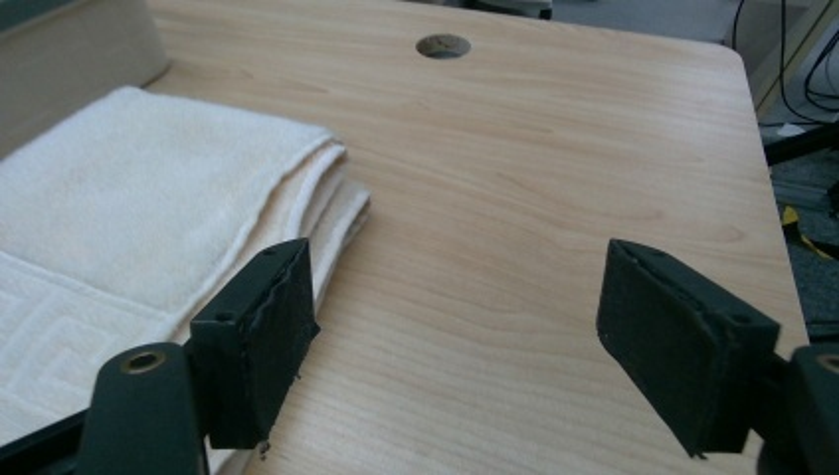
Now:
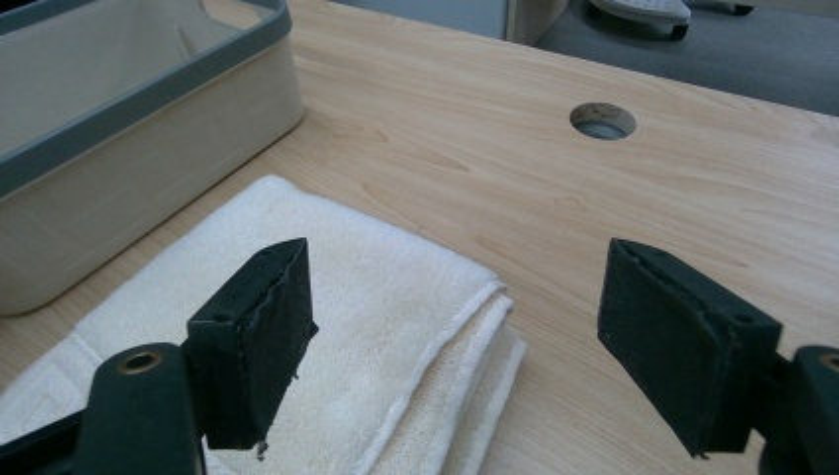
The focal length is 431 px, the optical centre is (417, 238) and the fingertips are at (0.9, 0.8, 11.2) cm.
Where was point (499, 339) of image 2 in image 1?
[342, 185]
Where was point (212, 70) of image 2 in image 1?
[52, 1]
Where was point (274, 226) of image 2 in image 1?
[130, 118]
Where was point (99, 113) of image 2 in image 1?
out of view
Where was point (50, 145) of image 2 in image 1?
out of view
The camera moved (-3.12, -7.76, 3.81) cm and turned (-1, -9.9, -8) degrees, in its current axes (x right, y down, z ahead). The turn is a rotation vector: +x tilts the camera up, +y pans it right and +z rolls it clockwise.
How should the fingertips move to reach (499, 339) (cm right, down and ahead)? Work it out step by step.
Match in image 1: (342, 185)
Lens distortion: small
Without the rotation = (342, 185) rotated by (1, 9.9, 8) degrees = (425, 173)
Shift in y = 173 − 339 = -166 px
Pixels from centre = 173 − 238 = -65 px
Depth = (focal length × move down − pixels from centre × move ahead) ÷ shift = (431 × (-7.76) − (-65) × 3.81) ÷ (-166) = (-3344.56 − (-247.65)) ÷ (-166) = -3096.91 ÷ (-166) = 18.7 cm
Right of the camera = (x − centre x) × depth ÷ focal length = (499 − 417) × 18.7 ÷ 431 = 3.6 cm
Down from the camera = (y − centre y) × depth ÷ focal length = (339 − 238) × 18.7 ÷ 431 = 4.4 cm
From the fingertips = (right, down, depth) − fingertips = (3.6, 4.4, 18.7) − (0.9, 0.8, 11.2) = (2.7, 3.6, 7.5) cm
Between the fingers? no
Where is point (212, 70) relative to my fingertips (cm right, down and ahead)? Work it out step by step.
Match in image 1: (52, 1)
Lens distortion: small
Without the rotation = (52, 1) rotated by (1, 9.9, 8) degrees = (193, -21)
Shift in y = -21 − 70 = -91 px
Pixels from centre = -21 − 238 = -259 px
Depth = (focal length × move down − pixels from centre × move ahead) ÷ shift = (431 × (-7.76) − (-259) × 3.81) ÷ (-91) = (-3344.56 − (-986.79)) ÷ (-91) = -2357.77 ÷ (-91) = 25.9 cm
Right of the camera ≈ -12.4 cm
Down from the camera ≈ -10.2 cm
From the fingertips = (right, down, depth) − fingertips = (-12.4, -10.2, 25.9) − (0.9, 0.8, 11.2) = (-13.3, -11.0, 14.7) cm
Between the fingers? no
